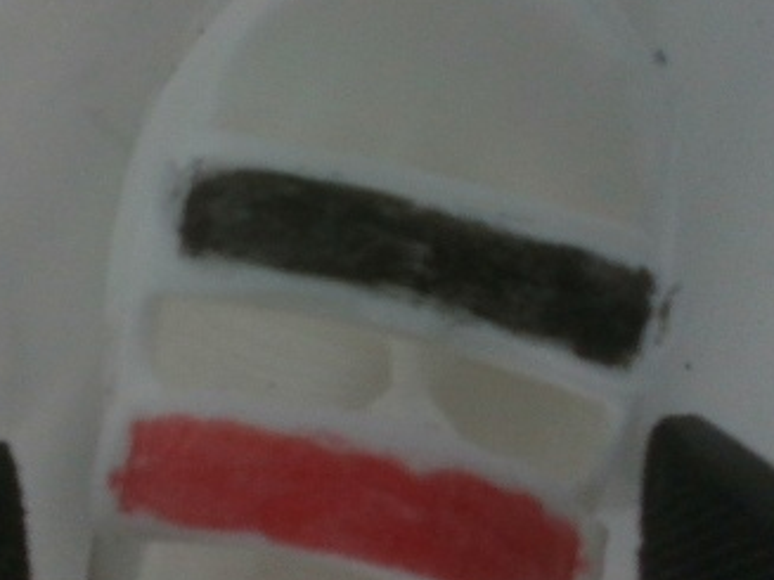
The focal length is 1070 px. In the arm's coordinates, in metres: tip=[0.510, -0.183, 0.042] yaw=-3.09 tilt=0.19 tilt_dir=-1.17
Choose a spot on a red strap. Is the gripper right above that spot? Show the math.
Red strap: at (351, 510)
Spot straight below the gripper: (338, 521)
Error right in the image ≈ 0.003 m
Error up in the image ≈ 0.016 m
Image right, in the arm's axes = (cos(yaw), sin(yaw)) = (cos(-3.09), sin(-3.09)) = (-0.999, -0.052)
Image up, in the arm's axes = (-sin(yaw), cos(yaw)) = (0.052, -0.999)
Move = error right × image right + error up × image up = 0.003 × (-0.999, -0.052) + 0.016 × (0.052, -0.999) = (-0.002, -0.016) m
New position = tip + move = (0.510, -0.183) + (-0.002, -0.016) = (0.508, -0.199) m
Length of the move = √((-0.002)² + (-0.016)²) = 0.016 m
Lined up (within 0.02 m)? 0.016 < 0.02, so yes
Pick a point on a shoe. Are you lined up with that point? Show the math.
Shoe: at (398, 316)
Spot straight below the gripper: (338, 521)
Error right in the image ≈ 0.007 m
Error up in the image ≈ 0.030 m
Image right, in the arm's axes = (cos(yaw), sin(yaw)) = (cos(-3.09), sin(-3.09)) = (-0.999, -0.052)
Image up, in the arm's axes = (-sin(yaw), cos(yaw)) = (0.052, -0.999)
Move = error right × image right + error up × image up = 0.007 × (-0.999, -0.052) + 0.030 × (0.052, -0.999) = (-0.005, -0.030) m
New position = tip + move = (0.510, -0.183) + (-0.005, -0.030) = (0.505, -0.213) m
Length of the move = √((-0.005)² + (-0.030)²) = 0.030 m
Lined up (within 0.02 m)? 0.030 ≥ 0.02, so no
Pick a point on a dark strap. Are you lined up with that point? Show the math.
Dark strap: at (420, 259)
Spot straight below the gripper: (338, 521)
Error right in the image ≈ 0.009 m
Error up in the image ≈ 0.035 m
Image right, in the arm's axes = (cos(yaw), sin(yaw)) = (cos(-3.09), sin(-3.09)) = (-0.999, -0.052)
Image up, in the arm's axes = (-sin(yaw), cos(yaw)) = (0.052, -0.999)
Move = error right × image right + error up × image up = 0.009 × (-0.999, -0.052) + 0.035 × (0.052, -0.999) = (-0.007, -0.035) m
New position = tip + move = (0.510, -0.183) + (-0.007, -0.035) = (0.503, -0.218) m
Length of the move = √((-0.007)² + (-0.035)²) = 0.036 m
Lined up (within 0.02 m)? 0.036 ≥ 0.02, so no
